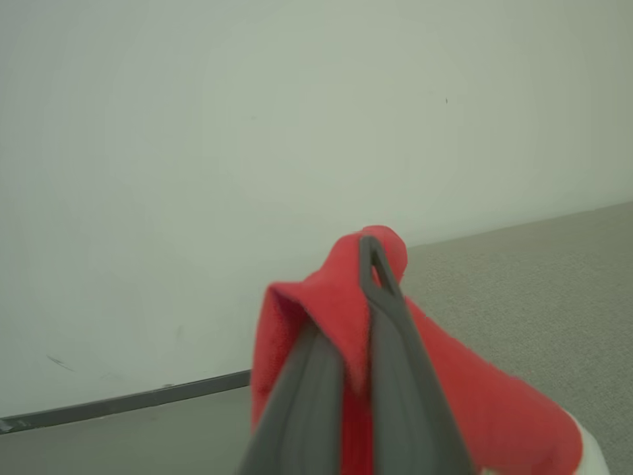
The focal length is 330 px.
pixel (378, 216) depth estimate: 0.610m
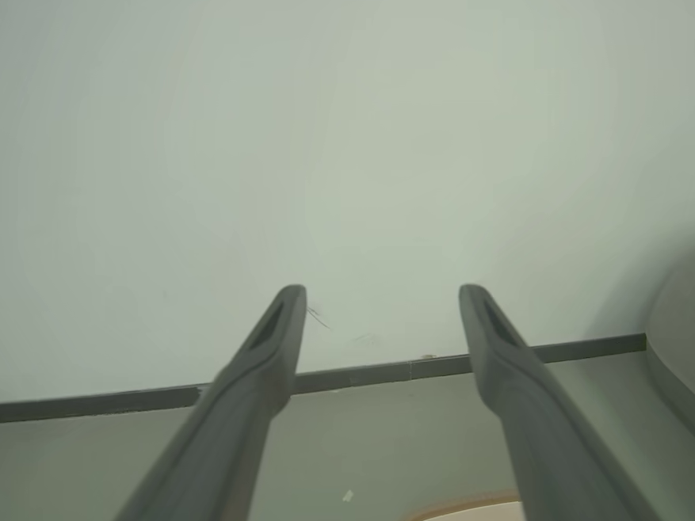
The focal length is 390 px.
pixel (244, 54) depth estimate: 0.408m
